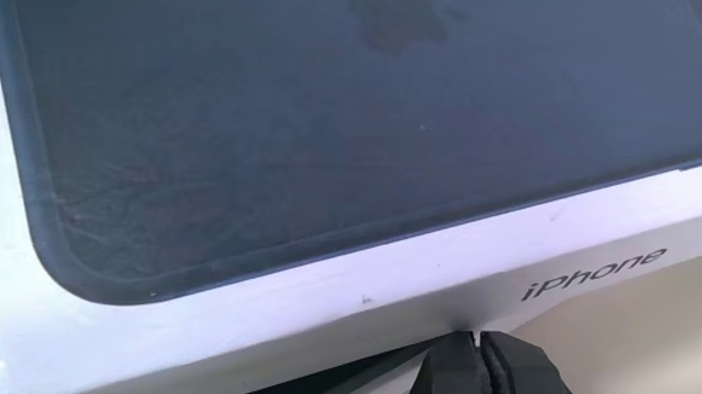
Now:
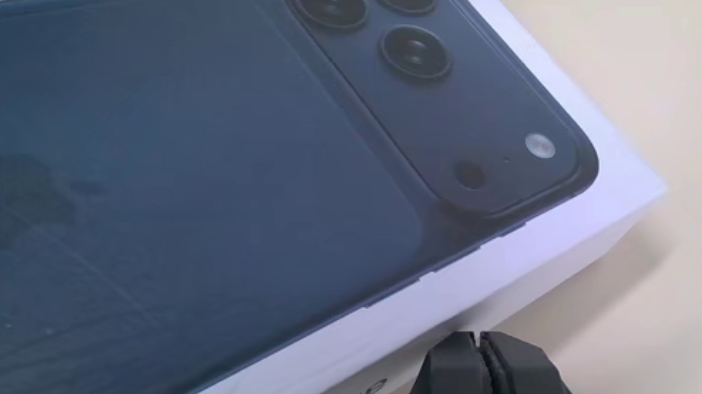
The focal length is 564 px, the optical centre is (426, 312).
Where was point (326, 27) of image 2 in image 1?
out of view
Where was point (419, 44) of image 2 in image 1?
out of view
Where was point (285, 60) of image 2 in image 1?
out of view
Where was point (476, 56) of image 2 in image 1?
out of view
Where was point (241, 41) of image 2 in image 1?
out of view
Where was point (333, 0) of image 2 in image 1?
out of view
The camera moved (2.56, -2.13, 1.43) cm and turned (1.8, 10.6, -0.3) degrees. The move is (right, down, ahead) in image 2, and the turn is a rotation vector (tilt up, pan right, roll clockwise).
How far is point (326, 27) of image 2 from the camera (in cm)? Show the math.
Same point in image 1: out of view, so can't triangulate
Depth by eye: about 11.2 cm
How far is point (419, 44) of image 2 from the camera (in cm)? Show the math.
Same point in image 1: out of view, so can't triangulate
Depth by eye: about 11.7 cm
